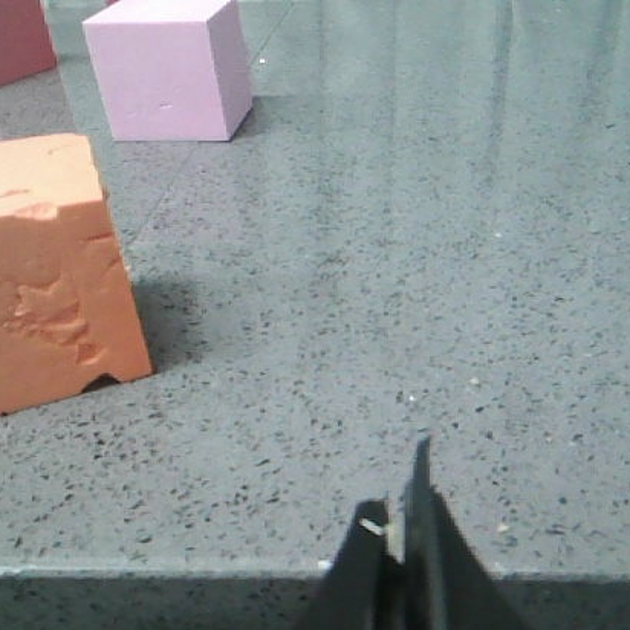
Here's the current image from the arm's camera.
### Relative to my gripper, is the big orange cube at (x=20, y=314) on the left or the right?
left

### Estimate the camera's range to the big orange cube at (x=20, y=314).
8.1 in

